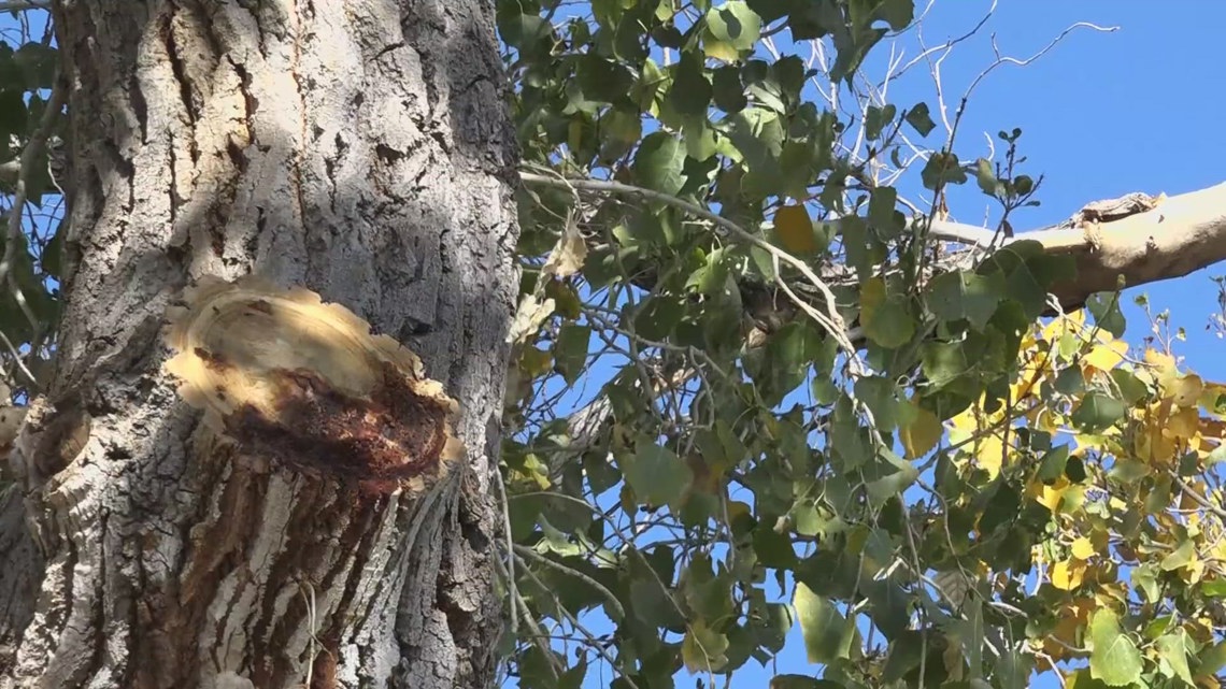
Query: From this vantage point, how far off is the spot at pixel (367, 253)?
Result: 1.36m.
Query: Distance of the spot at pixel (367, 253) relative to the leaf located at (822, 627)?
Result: 0.59m.
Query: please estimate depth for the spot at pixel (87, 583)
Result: 1.25m.
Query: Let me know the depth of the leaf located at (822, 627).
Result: 1.76m.
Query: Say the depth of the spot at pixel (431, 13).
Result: 1.49m.
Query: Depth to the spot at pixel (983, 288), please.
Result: 1.86m.
